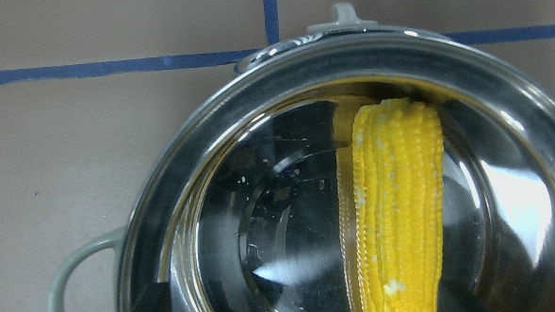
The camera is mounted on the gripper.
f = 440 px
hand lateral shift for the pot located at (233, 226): Left: 3.5 centimeters
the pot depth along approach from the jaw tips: 13.3 centimeters
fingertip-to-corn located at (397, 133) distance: 12.6 centimeters
